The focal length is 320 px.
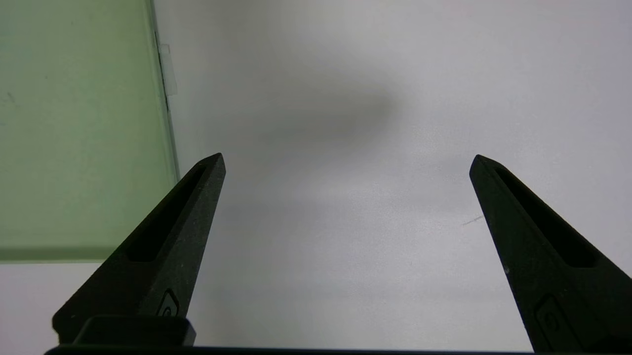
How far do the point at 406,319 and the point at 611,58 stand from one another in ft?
0.687

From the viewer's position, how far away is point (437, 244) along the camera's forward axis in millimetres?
218

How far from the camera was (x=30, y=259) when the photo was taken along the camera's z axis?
23.9cm

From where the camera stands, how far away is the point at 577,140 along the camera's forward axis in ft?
0.649

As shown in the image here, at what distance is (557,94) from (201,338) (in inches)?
11.76

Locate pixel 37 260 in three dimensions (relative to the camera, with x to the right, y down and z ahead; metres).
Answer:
(-0.211, 0.061, 0.238)

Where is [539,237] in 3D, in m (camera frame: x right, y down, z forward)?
(0.055, 0.014, 0.079)

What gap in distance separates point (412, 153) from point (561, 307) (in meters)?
0.143

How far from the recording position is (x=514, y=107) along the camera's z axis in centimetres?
19.6

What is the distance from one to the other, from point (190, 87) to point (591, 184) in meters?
0.264

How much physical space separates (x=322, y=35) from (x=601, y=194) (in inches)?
8.04

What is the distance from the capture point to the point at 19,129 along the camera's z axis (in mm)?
216

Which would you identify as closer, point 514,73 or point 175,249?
point 175,249

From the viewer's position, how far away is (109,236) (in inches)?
9.08

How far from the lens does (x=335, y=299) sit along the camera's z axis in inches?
9.16

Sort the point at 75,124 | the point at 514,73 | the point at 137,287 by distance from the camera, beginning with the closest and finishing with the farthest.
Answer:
the point at 137,287
the point at 514,73
the point at 75,124

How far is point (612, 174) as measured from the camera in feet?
0.659

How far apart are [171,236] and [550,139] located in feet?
0.723

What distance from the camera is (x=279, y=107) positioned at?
0.204 m

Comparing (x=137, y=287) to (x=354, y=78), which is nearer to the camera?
(x=137, y=287)

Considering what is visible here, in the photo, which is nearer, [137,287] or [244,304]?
[137,287]

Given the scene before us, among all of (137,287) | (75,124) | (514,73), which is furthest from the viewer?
(75,124)

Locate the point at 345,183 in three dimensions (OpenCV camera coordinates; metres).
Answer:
(0.018, 0.002, 0.213)
